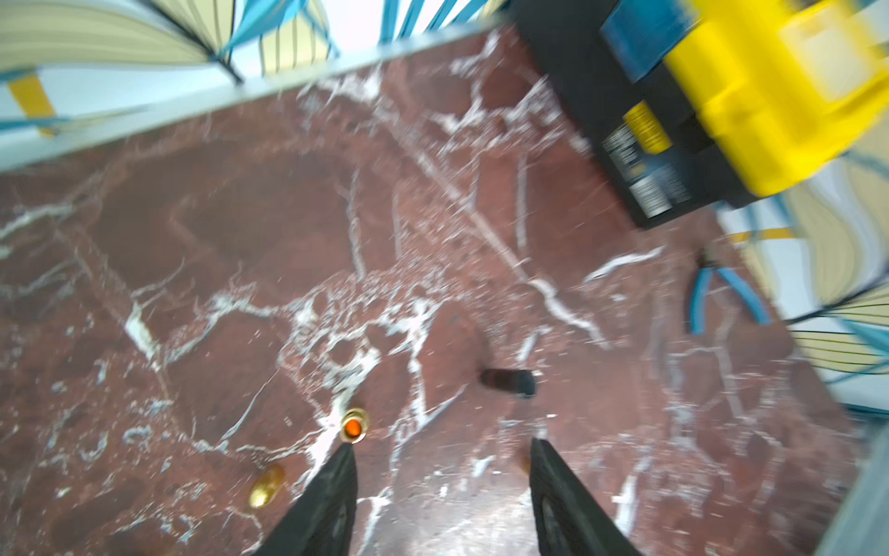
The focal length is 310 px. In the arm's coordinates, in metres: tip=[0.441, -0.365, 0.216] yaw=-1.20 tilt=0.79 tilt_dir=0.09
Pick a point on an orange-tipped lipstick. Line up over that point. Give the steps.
Orange-tipped lipstick: at (355, 427)
Spot straight below the gripper: (384, 400)
Error right in the picture ≈ -0.024 m
Error up in the picture ≈ -0.013 m
Picture right, in the arm's axes = (cos(yaw), sin(yaw)) = (cos(-1.20), sin(-1.20)) = (0.362, -0.932)
Picture up, in the arm's axes = (-sin(yaw), cos(yaw)) = (0.932, 0.362)
Move = error right × picture right + error up × picture up = -0.024 × (0.362, -0.932) + (-0.013) × (0.932, 0.362) = (-0.021, 0.018) m
Target = tip + move = (0.441, -0.365) + (-0.021, 0.018) = (0.420, -0.347) m
Length of the move = √((-0.021)² + 0.018²) = 0.028 m
Lined up before moving (within 0.02 m)? 0.028 ≥ 0.02, so no
